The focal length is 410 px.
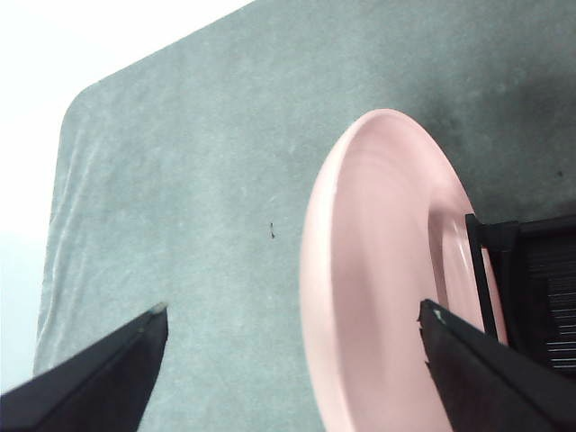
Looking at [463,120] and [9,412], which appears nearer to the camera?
[9,412]

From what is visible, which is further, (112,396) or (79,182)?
(79,182)

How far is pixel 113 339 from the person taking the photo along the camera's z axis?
0.329ft

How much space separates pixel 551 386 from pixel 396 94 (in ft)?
1.054

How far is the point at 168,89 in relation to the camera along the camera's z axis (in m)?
0.526

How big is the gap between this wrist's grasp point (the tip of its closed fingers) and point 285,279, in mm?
250

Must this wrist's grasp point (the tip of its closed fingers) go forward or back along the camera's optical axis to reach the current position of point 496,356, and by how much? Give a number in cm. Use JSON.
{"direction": "back", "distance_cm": 3.6}

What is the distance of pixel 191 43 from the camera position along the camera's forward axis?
1.729 ft

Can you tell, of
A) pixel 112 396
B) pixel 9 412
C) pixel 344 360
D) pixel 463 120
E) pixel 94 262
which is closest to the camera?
pixel 9 412

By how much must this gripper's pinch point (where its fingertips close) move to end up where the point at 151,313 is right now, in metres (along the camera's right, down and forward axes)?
(-0.041, -0.003, -0.008)

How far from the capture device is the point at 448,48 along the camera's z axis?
0.350m

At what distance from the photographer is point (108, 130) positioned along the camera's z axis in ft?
1.871

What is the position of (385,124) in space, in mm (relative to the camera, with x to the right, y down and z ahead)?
(50, -51, 224)

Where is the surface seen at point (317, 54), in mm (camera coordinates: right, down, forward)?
(23, -166, 419)

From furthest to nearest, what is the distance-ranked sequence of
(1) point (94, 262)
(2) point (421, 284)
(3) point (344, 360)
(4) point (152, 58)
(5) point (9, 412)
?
(4) point (152, 58), (1) point (94, 262), (2) point (421, 284), (3) point (344, 360), (5) point (9, 412)

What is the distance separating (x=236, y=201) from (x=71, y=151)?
330mm

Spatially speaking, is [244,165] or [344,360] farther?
[244,165]

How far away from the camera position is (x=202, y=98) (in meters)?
0.489

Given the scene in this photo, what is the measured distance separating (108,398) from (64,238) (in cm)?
52.6

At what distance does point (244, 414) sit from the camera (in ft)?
1.173

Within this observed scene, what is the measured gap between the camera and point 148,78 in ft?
1.819

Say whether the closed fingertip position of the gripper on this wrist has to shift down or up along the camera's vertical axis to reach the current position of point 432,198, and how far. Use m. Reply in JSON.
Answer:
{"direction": "up", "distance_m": 0.041}

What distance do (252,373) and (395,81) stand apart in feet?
0.950

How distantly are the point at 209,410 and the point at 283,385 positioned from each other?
3.27 inches

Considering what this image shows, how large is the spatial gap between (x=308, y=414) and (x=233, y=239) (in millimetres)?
175

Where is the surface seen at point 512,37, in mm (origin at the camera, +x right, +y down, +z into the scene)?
(172, -142, 325)

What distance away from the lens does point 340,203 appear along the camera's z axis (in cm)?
17.7
